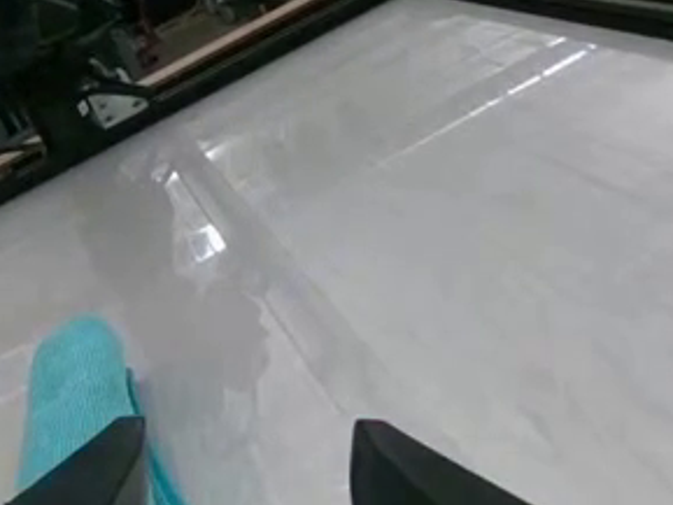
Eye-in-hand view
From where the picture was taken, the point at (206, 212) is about 539 mm away.
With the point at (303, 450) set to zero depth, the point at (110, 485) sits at -253 mm.
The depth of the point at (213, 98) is 720 mm.
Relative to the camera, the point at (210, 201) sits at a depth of 550 mm.
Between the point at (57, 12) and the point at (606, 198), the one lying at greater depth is the point at (57, 12).
